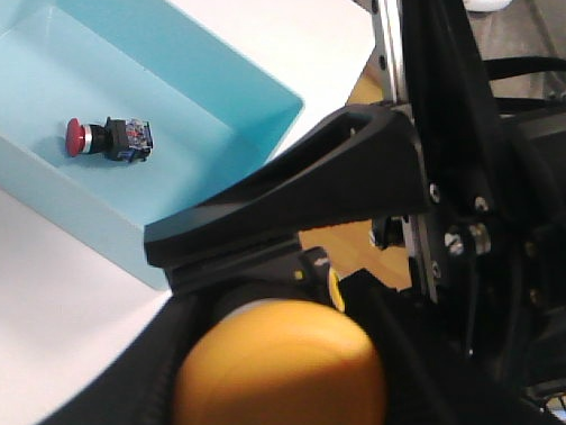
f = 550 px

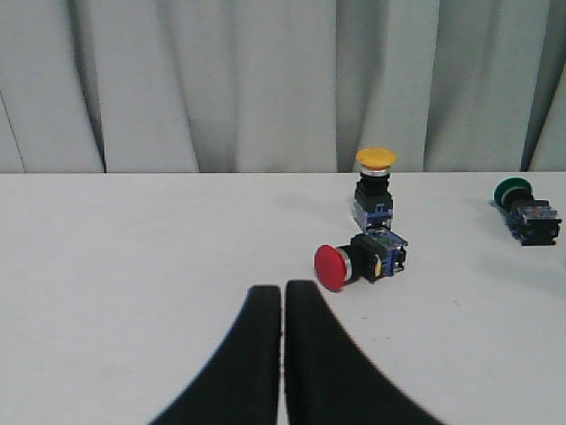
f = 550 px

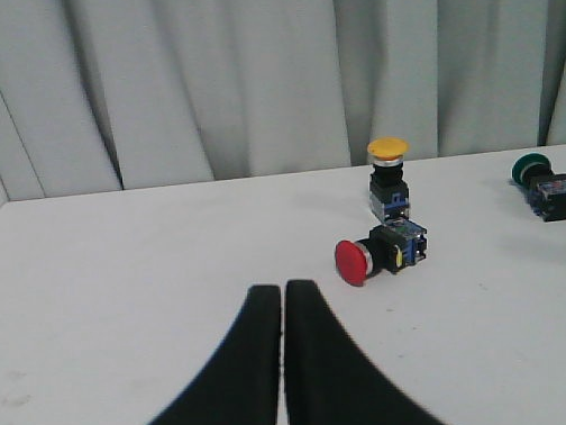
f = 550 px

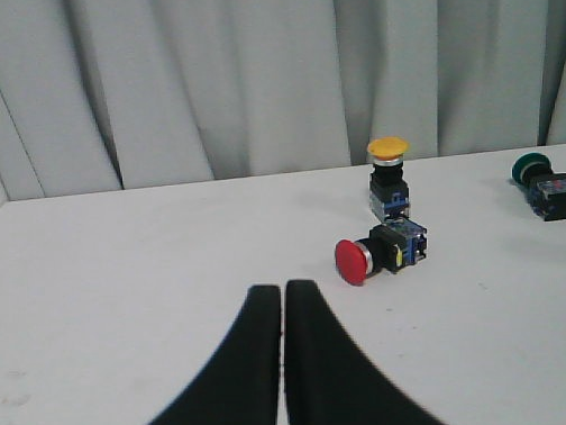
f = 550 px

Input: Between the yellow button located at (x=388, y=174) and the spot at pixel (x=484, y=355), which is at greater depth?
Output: the yellow button located at (x=388, y=174)
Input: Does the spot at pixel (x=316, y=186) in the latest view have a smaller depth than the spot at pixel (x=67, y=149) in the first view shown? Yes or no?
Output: no
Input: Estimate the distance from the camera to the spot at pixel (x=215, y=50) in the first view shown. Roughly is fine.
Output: 59 centimeters
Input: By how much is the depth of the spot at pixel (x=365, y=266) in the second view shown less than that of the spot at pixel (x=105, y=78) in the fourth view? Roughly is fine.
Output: 14 centimeters
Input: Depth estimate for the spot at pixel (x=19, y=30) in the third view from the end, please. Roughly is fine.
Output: 58 centimeters
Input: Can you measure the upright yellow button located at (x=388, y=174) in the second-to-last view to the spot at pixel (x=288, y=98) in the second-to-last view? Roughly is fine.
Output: 17 centimeters
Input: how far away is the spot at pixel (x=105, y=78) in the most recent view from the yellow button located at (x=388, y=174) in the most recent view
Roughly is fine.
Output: 33 centimeters
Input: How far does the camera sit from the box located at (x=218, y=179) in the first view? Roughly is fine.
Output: 62 centimeters
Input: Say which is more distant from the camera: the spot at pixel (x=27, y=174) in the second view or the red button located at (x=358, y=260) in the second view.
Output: the spot at pixel (x=27, y=174) in the second view
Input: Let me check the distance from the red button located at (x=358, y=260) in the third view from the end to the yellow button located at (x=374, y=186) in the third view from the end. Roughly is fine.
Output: 10 centimeters
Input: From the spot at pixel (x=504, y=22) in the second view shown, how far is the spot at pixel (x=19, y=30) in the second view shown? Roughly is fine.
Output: 51 centimeters
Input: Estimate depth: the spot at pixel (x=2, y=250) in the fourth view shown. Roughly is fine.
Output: 59 centimeters
